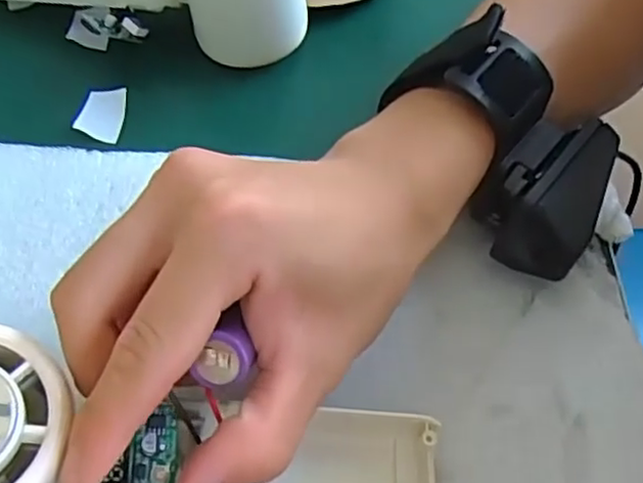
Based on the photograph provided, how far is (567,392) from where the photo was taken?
9.52 inches

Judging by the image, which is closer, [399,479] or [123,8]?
[399,479]

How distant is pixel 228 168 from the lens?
18.2cm

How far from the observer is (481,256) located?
276mm

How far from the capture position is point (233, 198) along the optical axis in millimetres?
169

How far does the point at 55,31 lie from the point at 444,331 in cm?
24.1

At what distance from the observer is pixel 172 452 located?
0.613 feet

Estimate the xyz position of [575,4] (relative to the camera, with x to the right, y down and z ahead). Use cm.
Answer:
(11.0, -10.3, 30.1)

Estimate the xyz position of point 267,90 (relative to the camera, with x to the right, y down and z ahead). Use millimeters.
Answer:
(-27, -75, 341)

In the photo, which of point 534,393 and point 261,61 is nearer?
point 534,393

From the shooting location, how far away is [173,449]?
187 mm

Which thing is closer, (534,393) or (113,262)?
(113,262)

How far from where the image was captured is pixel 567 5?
0.302m

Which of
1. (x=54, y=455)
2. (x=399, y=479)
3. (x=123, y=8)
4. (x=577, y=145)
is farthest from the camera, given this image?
(x=123, y=8)

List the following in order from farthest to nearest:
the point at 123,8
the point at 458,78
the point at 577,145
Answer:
the point at 123,8 > the point at 577,145 > the point at 458,78

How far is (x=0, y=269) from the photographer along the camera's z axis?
0.254 meters

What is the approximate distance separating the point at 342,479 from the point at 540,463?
66 mm

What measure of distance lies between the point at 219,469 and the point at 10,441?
5.3cm

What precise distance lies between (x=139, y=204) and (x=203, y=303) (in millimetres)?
34

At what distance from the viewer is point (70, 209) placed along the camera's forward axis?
274mm

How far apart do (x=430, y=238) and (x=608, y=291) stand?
89 mm

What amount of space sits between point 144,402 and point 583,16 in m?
0.246

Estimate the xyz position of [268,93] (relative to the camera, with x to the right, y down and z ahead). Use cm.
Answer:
(-2.7, -7.4, 34.1)
